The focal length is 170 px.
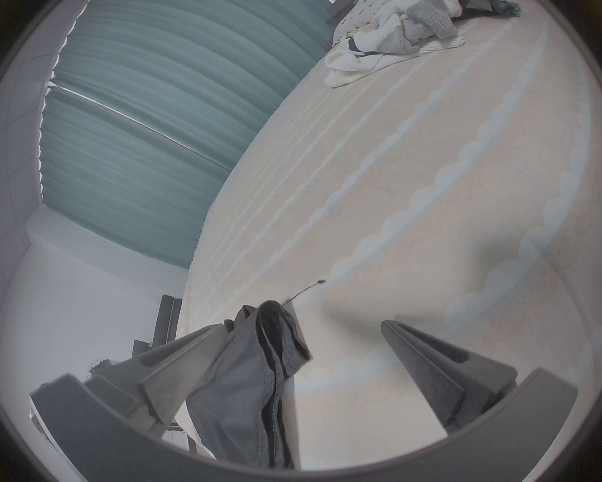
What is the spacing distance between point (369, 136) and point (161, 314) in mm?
2374

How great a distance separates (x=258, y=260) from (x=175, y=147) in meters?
1.57

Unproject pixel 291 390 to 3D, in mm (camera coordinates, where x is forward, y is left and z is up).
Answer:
(125, 9, -138)

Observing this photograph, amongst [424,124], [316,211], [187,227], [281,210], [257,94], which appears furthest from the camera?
[187,227]

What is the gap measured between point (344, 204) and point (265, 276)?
0.469 ft

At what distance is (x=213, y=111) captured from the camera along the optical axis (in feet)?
3.43

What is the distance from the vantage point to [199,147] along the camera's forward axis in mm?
1206

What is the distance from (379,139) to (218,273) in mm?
433

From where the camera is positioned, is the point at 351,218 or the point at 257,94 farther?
the point at 257,94

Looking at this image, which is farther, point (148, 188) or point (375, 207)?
point (148, 188)

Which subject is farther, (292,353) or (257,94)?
(257,94)

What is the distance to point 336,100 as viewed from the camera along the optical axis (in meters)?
0.28

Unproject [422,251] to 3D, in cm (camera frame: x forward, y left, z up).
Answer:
(9.7, -8.0, -0.7)

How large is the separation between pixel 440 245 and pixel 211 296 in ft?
1.51

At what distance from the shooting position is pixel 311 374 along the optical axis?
0.12 meters

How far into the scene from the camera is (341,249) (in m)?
0.15

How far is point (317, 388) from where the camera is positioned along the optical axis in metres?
0.11

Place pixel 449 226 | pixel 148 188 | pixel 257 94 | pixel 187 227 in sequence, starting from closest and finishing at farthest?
1. pixel 449 226
2. pixel 257 94
3. pixel 148 188
4. pixel 187 227

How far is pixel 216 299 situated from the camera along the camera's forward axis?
354mm

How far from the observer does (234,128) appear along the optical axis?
46.84 inches

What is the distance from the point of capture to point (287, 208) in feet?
0.84

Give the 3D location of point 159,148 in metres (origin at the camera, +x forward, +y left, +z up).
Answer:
(1.085, 1.226, 0.804)

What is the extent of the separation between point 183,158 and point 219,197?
663 mm
